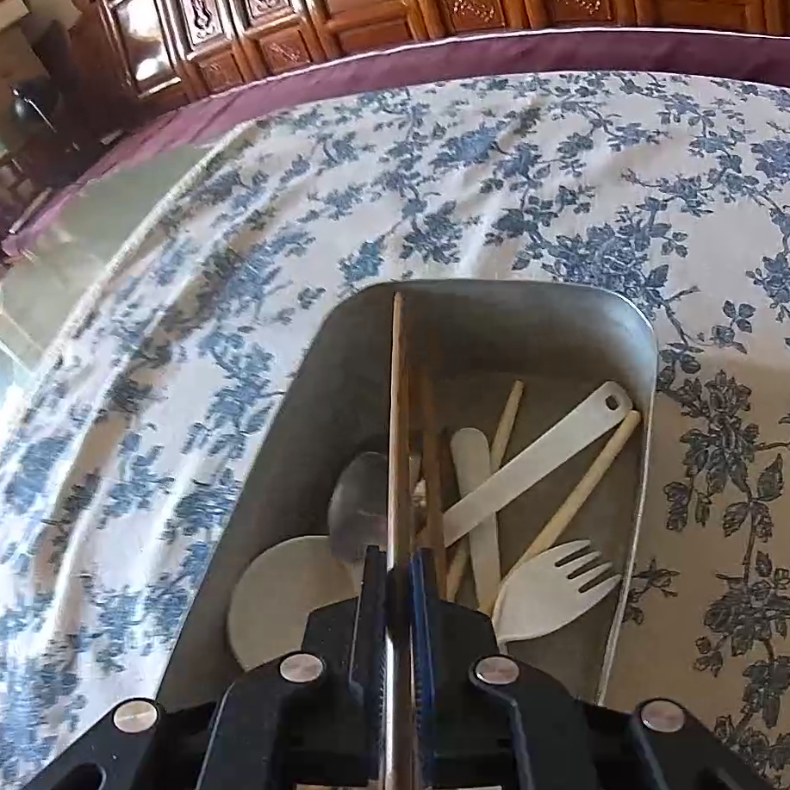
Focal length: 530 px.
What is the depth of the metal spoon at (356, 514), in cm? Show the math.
Actual size: about 3.8 cm
Opposite edges: (355, 565), (358, 455)
Size in pixels = sqrt((358 - 355)^2 + (565 - 455)^2) = 110 px
Depth = focal length * actual size / size in pixels = 530 * 3.8 / 110 = 18.3 cm
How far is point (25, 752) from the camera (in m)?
0.193
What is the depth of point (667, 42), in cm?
62.4
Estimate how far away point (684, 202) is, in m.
0.256
